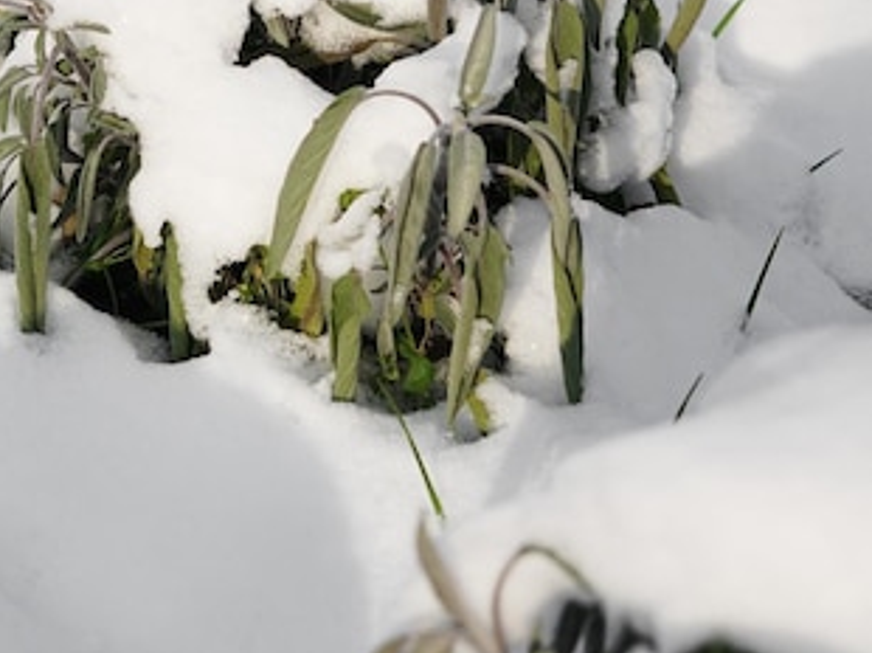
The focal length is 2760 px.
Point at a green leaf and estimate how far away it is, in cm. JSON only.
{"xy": [563, 257], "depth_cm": 96.0}
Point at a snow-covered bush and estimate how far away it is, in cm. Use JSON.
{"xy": [305, 46], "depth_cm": 103.3}
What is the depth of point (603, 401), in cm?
100.1
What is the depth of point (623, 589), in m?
0.752
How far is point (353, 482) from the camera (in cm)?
96.3
